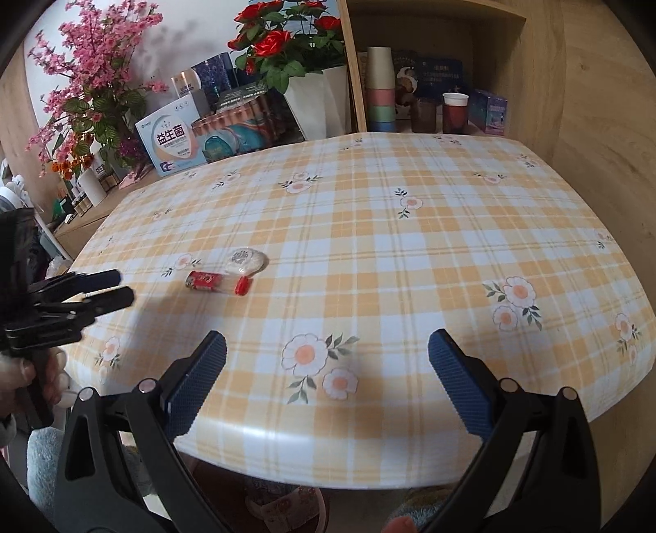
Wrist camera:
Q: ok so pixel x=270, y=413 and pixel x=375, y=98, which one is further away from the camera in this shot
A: pixel x=375, y=98
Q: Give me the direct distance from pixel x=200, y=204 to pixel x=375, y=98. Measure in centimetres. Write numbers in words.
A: forty-four centimetres
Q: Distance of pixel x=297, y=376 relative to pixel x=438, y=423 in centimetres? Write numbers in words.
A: twelve centimetres
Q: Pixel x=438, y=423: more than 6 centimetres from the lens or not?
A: yes
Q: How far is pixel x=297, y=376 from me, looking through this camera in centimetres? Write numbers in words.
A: nineteen centimetres
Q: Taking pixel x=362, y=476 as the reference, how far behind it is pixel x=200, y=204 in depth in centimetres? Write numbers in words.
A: twenty-nine centimetres
